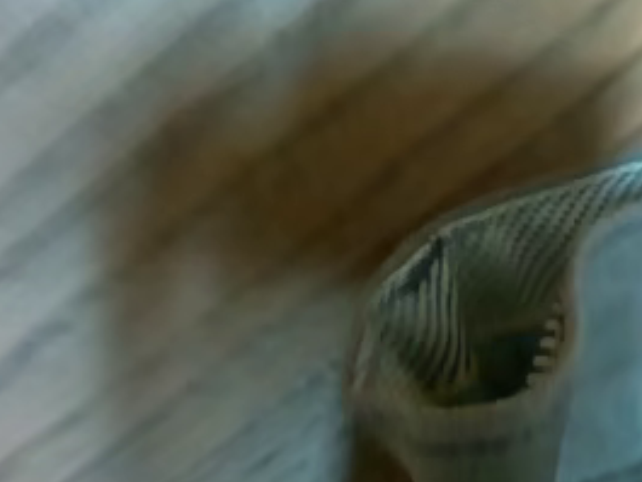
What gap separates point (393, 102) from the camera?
111 millimetres

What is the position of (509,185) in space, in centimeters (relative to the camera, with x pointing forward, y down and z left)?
(11.3, -0.8, -2.8)

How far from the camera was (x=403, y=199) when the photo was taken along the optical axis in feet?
0.374

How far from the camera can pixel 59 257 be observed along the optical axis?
117mm

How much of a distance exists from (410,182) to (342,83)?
0.055ft

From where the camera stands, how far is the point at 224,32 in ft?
0.358

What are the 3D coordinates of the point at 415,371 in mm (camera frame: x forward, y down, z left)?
(115, 19, -14)

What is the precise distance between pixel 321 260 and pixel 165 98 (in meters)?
0.030

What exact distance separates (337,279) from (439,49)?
36mm

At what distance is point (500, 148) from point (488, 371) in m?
0.033

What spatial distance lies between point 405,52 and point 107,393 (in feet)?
0.212

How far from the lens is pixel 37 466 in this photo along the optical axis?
124 millimetres

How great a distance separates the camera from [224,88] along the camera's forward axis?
0.111m

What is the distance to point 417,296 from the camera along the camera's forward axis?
11.4cm

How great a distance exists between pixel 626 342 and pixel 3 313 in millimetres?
89

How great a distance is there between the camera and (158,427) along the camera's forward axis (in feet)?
0.402

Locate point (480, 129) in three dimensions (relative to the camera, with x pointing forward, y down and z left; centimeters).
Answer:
(11.2, -1.6, -2.3)

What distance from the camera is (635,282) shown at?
0.112m
